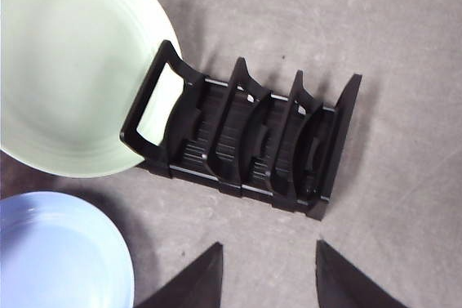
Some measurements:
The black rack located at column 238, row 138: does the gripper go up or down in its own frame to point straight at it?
down
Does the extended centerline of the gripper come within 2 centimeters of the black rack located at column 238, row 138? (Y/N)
N.
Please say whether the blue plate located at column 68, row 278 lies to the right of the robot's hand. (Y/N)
N.
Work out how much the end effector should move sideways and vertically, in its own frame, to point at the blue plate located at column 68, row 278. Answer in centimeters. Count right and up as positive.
-18.9, -15.4
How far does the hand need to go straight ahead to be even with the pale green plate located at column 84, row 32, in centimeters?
26.1
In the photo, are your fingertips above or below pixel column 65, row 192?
Below.
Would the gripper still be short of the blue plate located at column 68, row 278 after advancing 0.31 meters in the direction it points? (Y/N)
N.
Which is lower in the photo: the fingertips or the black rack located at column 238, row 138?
The fingertips.
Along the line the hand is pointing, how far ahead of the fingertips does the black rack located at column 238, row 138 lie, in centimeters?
23.4
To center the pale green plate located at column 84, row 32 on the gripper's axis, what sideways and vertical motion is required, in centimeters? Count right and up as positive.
-17.0, 6.3
